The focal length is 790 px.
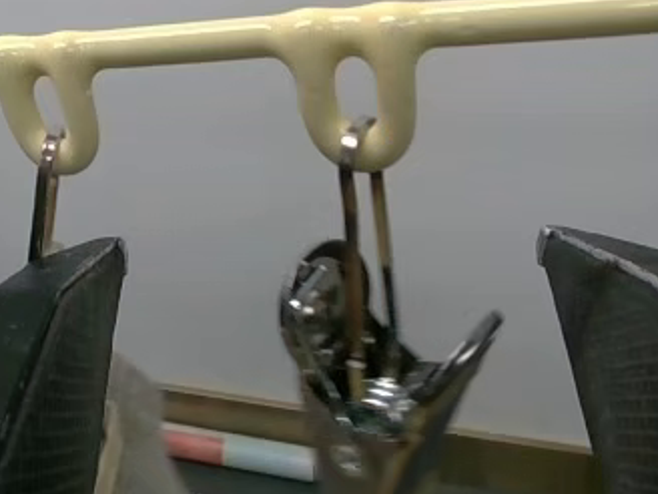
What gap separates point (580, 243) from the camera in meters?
0.10

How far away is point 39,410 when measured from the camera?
2.77 inches

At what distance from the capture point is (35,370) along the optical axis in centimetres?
7.0

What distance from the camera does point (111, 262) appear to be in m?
0.10

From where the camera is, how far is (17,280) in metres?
0.09

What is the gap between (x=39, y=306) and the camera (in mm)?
78

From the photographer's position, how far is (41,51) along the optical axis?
130 mm

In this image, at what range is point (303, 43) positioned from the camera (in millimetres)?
109
